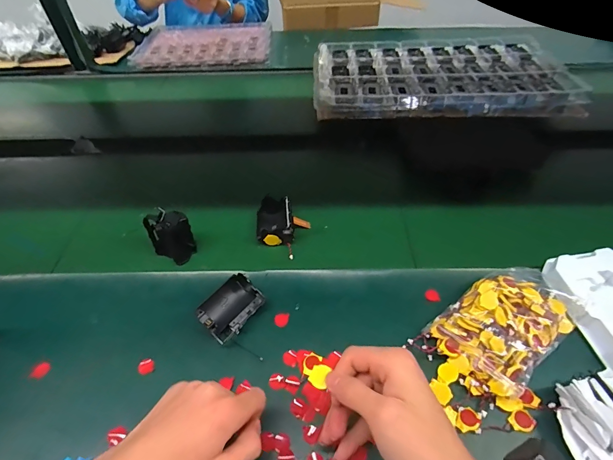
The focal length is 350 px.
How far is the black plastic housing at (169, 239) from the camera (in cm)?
47.7
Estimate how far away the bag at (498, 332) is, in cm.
39.3
